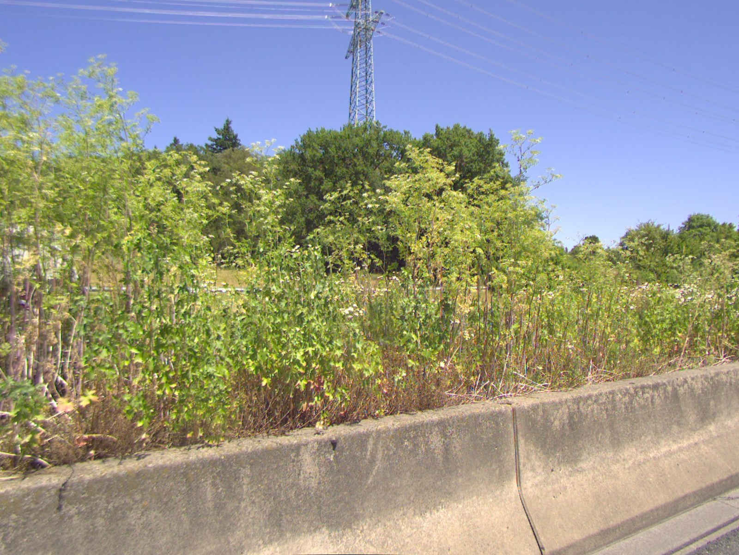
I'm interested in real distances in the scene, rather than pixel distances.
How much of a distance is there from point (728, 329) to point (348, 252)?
166 inches

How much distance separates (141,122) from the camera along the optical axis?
214 cm

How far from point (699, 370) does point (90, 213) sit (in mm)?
4617

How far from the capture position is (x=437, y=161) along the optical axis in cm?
292

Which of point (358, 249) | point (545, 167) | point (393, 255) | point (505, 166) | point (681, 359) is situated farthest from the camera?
point (681, 359)

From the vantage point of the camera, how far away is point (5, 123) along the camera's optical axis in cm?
225

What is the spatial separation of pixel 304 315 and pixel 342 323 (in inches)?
37.0

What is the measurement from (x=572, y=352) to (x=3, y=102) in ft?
14.0

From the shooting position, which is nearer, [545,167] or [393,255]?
[393,255]

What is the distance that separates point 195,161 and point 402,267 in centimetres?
138

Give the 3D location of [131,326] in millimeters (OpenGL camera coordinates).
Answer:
(-1413, -278, -2644)

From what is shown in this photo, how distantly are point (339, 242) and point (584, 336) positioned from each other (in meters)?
2.30

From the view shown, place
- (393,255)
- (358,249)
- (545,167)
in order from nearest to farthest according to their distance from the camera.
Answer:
(393,255) < (545,167) < (358,249)

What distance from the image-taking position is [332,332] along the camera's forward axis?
325cm

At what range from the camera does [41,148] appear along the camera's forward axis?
2.36 meters

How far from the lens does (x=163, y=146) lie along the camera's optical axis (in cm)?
227

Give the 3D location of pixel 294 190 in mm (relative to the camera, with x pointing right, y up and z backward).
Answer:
(-8316, 9189, -50027)

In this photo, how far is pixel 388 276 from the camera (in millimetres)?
2907

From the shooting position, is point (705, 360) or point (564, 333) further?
point (705, 360)

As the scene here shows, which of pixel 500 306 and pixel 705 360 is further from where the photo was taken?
pixel 705 360

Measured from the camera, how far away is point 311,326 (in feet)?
9.76

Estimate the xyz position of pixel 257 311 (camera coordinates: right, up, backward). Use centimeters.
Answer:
(-55, -16, -219)

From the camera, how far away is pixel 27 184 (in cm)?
247
